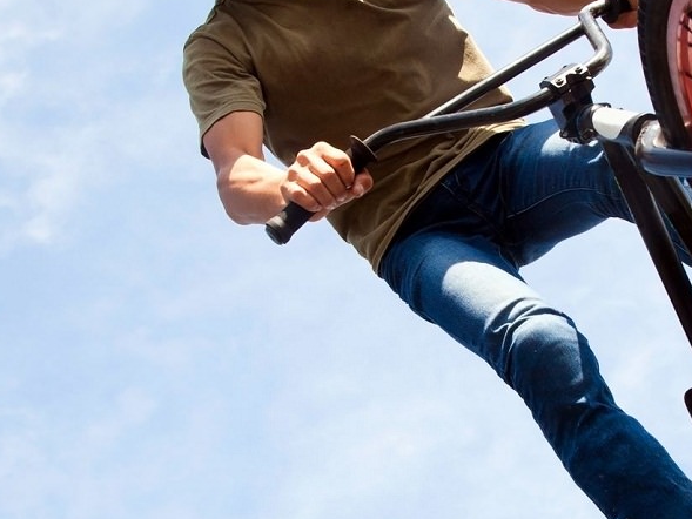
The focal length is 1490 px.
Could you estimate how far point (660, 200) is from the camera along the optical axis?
3.96 m

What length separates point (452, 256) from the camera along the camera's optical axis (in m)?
4.17

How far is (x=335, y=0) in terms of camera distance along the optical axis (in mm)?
4655

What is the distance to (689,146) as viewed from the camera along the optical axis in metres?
3.82

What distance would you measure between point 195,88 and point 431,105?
0.72 m

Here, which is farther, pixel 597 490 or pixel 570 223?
pixel 570 223

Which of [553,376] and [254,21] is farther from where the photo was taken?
[254,21]

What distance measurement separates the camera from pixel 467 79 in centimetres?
464

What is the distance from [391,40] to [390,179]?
45 centimetres

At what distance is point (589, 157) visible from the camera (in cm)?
414

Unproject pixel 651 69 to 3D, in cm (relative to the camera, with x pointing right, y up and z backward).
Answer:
(80, 50, -385)

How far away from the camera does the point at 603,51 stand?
389cm

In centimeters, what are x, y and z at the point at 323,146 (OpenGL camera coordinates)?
(-6, 29, -390)

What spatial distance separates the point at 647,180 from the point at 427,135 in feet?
2.00

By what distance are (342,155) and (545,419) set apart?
2.80 feet

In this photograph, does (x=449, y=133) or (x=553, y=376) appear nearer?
(x=553, y=376)

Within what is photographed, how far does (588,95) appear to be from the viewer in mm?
3938

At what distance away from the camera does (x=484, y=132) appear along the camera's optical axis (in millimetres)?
4485

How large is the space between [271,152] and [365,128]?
42 cm

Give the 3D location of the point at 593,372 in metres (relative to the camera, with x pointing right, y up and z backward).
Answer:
(0.63, -0.29, -3.77)

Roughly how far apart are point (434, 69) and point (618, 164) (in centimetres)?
90
